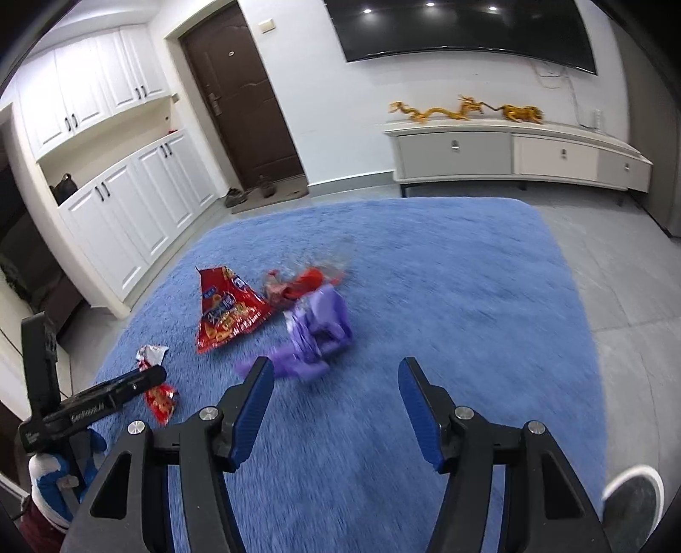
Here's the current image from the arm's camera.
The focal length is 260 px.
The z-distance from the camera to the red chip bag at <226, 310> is 239 millimetres.
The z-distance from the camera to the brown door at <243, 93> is 1670 millimetres.
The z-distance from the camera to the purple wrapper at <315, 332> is 187 millimetres.
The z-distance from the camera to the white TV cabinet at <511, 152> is 938 millimetres.
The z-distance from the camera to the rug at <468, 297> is 195 millimetres.
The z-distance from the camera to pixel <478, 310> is 184 millimetres.
